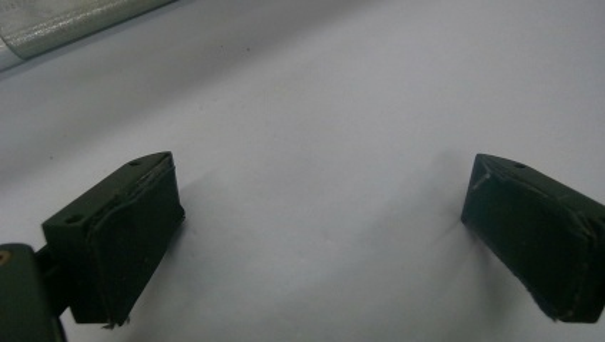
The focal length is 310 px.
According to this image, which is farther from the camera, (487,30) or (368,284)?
(487,30)

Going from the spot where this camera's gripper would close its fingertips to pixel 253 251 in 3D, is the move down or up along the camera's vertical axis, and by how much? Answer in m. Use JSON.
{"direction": "down", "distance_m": 0.023}

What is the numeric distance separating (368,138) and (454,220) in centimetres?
4.0

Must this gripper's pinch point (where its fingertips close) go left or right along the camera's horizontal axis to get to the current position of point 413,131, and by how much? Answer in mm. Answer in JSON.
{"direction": "right", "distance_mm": 32}

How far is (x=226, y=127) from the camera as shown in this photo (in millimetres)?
114

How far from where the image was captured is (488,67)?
0.129m

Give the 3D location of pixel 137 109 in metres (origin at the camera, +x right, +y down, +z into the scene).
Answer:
(-0.062, -0.024, 0.116)

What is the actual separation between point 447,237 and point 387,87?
0.061 meters

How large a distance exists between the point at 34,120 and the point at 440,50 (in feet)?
0.533

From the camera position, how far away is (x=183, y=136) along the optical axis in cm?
11.3

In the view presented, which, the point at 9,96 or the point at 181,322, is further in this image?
the point at 9,96

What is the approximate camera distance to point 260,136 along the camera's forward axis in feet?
0.372

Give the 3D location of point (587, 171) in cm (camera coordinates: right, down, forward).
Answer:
(10.3, 0.0, 11.1)

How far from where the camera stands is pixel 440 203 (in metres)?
0.105

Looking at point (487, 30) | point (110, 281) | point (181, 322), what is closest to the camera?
point (110, 281)

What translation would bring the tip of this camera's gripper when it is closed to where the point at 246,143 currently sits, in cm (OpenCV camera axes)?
(-3.0, -1.2, 0.1)

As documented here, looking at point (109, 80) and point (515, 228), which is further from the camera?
point (109, 80)

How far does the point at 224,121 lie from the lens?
115 mm

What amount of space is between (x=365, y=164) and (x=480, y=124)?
4.9 centimetres

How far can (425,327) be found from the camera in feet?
0.297

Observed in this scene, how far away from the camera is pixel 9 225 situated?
99 millimetres

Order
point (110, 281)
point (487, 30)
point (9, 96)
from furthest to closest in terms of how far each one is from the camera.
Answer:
point (487, 30) > point (9, 96) > point (110, 281)

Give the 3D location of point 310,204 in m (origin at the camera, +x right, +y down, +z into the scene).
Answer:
(0.003, 0.011, 0.104)

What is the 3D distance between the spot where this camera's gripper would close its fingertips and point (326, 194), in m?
0.009

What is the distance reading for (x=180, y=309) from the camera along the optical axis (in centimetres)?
9.0

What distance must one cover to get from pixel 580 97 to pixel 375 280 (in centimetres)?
11.4
